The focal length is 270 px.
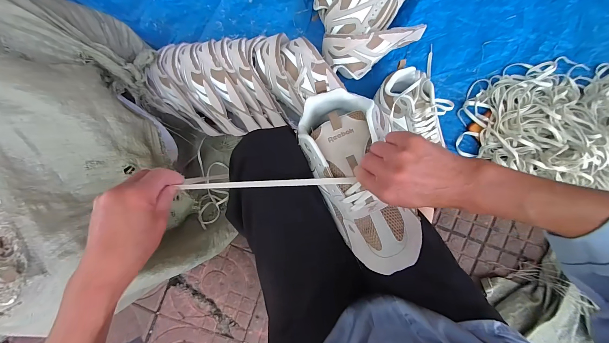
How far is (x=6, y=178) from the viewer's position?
1.439ft

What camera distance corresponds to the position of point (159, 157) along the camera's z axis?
0.571 m

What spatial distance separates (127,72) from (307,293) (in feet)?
1.865

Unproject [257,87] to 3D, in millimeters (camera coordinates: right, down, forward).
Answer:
(-107, -192, 610)

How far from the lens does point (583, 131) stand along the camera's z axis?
1.809ft

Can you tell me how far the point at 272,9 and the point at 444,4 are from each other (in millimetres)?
441

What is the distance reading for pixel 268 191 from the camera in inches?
12.87

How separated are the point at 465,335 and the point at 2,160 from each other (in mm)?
728

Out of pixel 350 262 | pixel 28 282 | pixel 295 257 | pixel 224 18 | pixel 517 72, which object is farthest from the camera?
pixel 224 18

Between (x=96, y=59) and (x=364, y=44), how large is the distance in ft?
1.796

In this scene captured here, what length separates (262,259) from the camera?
0.367 meters

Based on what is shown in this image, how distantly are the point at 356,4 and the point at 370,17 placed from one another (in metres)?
0.040

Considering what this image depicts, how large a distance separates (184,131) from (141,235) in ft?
1.815

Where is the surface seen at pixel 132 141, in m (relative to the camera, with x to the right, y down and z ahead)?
(-0.333, -0.058, 0.518)

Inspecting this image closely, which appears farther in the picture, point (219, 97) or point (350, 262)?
point (219, 97)

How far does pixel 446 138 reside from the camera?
664 millimetres

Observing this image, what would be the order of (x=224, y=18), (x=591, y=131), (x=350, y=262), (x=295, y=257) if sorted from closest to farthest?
1. (x=295, y=257)
2. (x=350, y=262)
3. (x=591, y=131)
4. (x=224, y=18)

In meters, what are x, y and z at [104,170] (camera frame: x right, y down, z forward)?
(-0.373, -0.003, 0.498)

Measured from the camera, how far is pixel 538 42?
63.2 centimetres

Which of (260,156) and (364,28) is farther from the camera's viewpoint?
(364,28)

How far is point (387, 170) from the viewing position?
0.256 m

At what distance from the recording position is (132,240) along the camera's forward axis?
23.3 cm

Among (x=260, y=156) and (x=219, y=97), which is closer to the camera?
(x=260, y=156)
